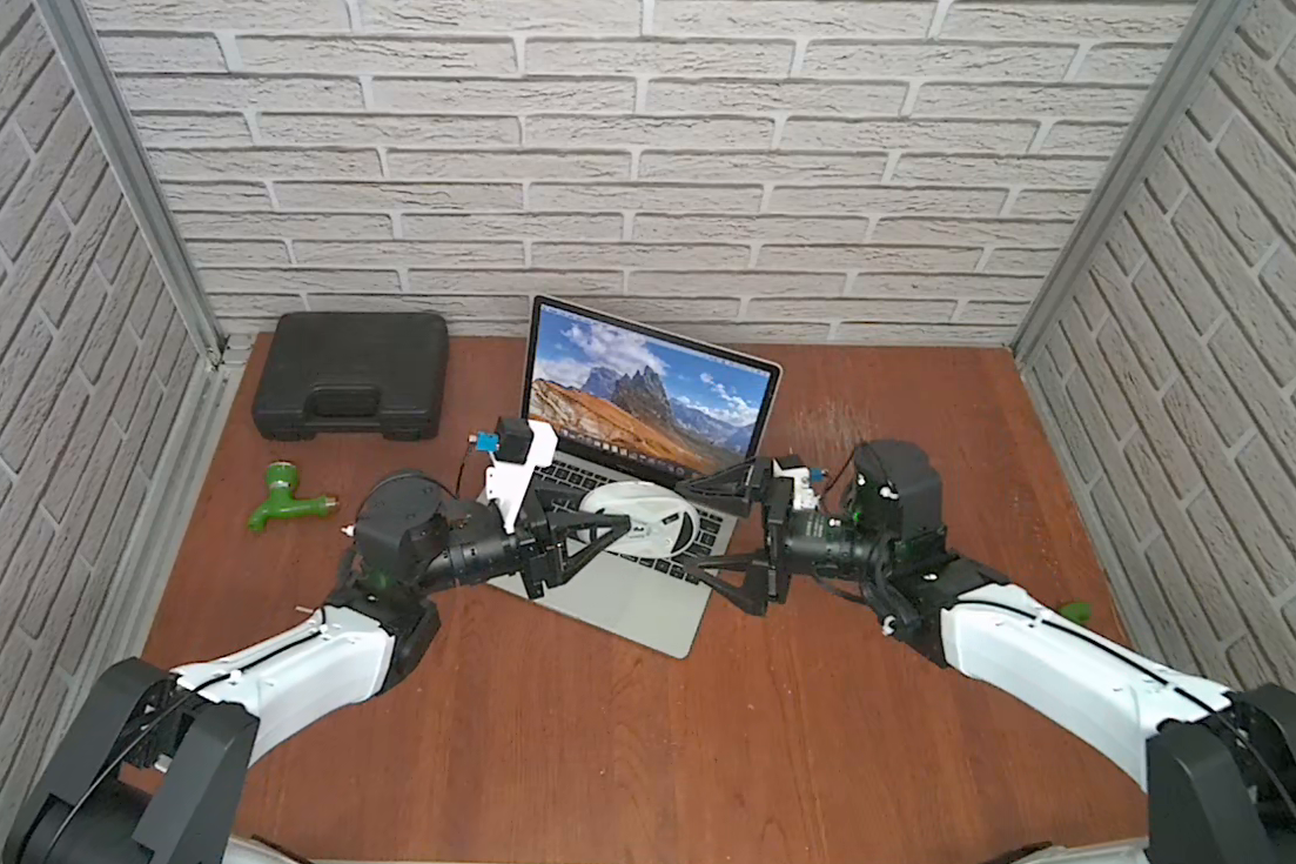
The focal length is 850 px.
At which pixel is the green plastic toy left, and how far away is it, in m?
(283, 500), 1.035 m
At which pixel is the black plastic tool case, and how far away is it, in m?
(323, 364), 1.131 m
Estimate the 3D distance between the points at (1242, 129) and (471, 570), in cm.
88.9
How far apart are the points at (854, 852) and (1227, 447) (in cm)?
56.6
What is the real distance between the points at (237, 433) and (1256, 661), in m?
1.181
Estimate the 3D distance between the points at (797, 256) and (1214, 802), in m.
0.840
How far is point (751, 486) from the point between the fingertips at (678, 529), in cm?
10.2
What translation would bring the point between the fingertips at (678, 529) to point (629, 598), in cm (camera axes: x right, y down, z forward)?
-3.6, 9.8, 16.5
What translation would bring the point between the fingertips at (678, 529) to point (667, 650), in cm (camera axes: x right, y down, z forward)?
0.4, 14.8, 13.0
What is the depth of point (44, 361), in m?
0.875
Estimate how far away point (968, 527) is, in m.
1.045
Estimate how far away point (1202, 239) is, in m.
0.919
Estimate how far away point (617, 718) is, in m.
0.886
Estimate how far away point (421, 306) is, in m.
1.215
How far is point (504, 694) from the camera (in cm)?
91.2
